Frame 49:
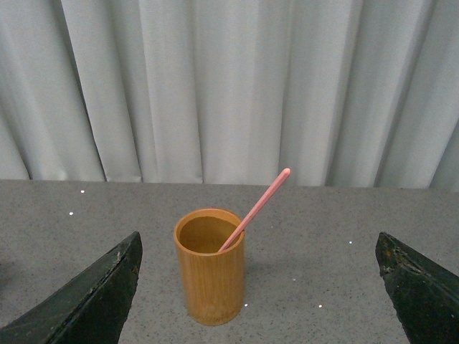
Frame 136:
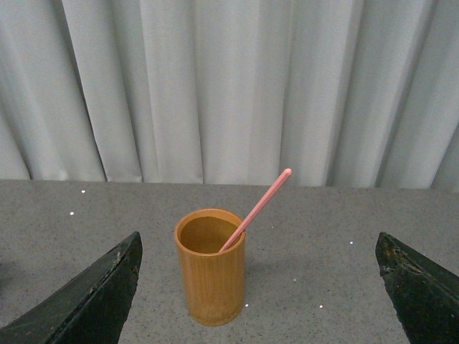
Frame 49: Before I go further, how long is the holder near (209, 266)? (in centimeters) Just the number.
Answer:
15
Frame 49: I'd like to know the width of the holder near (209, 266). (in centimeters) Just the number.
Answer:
7
